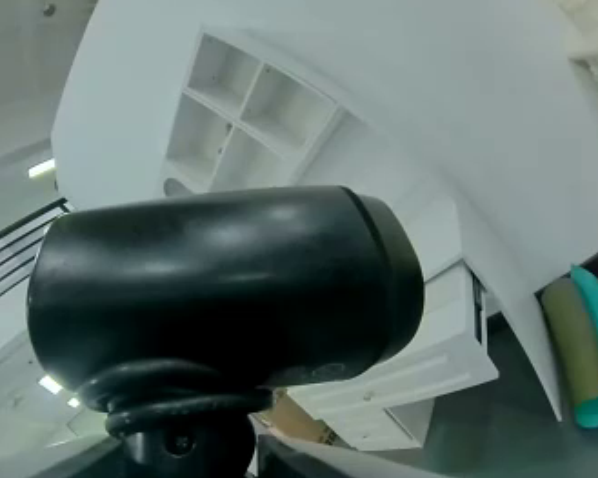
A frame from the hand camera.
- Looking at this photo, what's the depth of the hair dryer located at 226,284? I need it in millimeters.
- Around 81 mm
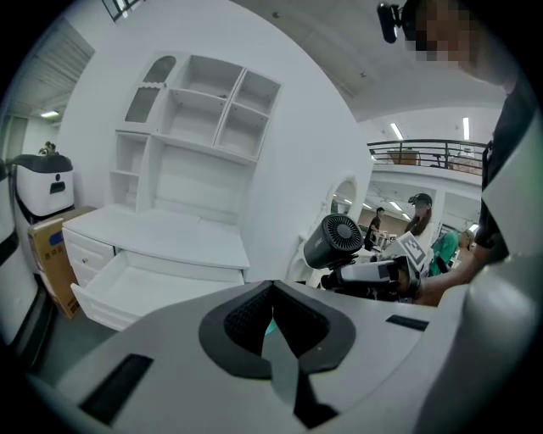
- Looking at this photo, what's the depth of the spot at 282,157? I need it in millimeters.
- Around 1075 mm
